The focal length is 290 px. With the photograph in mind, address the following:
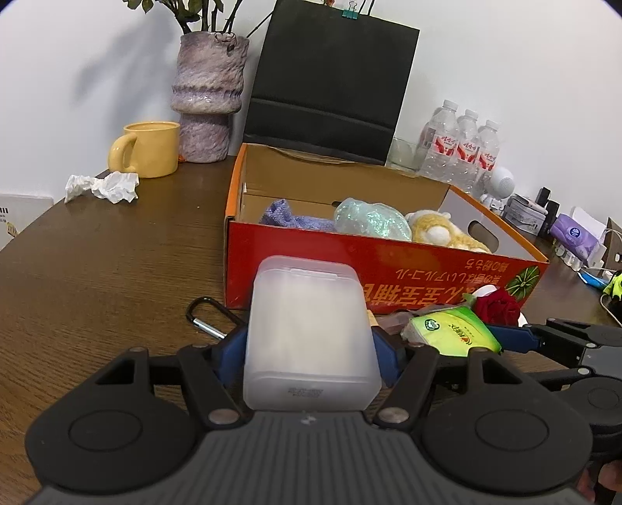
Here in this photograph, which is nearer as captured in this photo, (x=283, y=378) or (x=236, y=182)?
(x=283, y=378)

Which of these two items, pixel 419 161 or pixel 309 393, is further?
pixel 419 161

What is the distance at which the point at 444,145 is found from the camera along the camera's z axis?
0.528 meters

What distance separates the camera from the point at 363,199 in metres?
0.411

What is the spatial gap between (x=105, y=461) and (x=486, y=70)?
790 millimetres

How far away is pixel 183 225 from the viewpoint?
0.934 ft

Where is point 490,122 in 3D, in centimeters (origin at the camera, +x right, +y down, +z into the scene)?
(41.8, -31.6, 51.8)

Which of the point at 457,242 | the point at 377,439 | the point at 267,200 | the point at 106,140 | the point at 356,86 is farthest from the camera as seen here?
the point at 106,140

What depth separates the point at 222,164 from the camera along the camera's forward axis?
0.483 metres

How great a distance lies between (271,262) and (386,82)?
0.412m

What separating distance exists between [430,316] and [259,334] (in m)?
0.126

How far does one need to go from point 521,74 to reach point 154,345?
2.854 feet

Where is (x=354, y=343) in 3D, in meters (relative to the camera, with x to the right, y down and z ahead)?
(0.021, 0.038, 0.129)

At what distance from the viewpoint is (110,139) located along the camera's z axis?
51.6cm

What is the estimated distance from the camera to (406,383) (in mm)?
74

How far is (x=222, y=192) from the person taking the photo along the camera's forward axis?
0.376 m

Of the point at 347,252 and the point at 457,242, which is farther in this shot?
the point at 457,242

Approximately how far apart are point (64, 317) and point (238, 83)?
1.462ft

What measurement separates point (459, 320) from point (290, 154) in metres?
0.281

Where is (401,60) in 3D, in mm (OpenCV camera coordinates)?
(155, -336, 385)

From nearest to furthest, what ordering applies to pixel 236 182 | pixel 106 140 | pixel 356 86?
pixel 236 182
pixel 356 86
pixel 106 140

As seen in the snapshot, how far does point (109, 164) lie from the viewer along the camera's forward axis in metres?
0.310

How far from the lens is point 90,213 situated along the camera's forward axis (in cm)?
26.5
